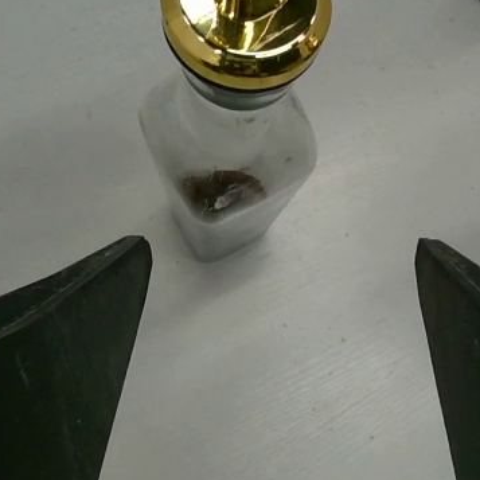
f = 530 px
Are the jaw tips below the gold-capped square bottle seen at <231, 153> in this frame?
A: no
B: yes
B
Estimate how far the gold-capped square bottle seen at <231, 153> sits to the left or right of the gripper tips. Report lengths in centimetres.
Left by 1.5 cm
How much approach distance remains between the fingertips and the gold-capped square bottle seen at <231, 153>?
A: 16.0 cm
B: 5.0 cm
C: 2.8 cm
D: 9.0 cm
C
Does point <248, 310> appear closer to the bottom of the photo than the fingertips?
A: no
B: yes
B
